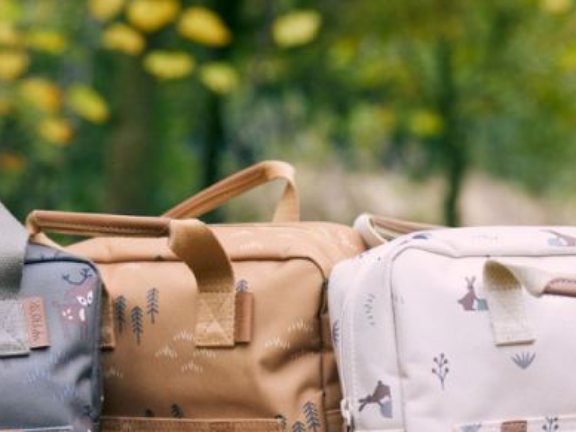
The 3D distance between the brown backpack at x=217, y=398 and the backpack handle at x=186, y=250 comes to 0.12 m.
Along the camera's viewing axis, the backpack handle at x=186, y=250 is 1.30 m out.
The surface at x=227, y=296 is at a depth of 1.32 m.
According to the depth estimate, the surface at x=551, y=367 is 1.30 m from the camera.
